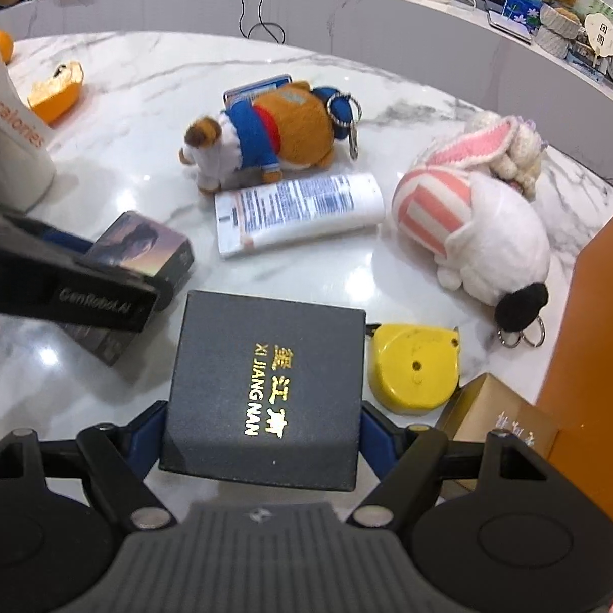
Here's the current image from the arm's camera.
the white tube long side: 11.1 cm
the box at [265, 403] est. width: 6.3 cm
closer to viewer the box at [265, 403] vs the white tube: the box
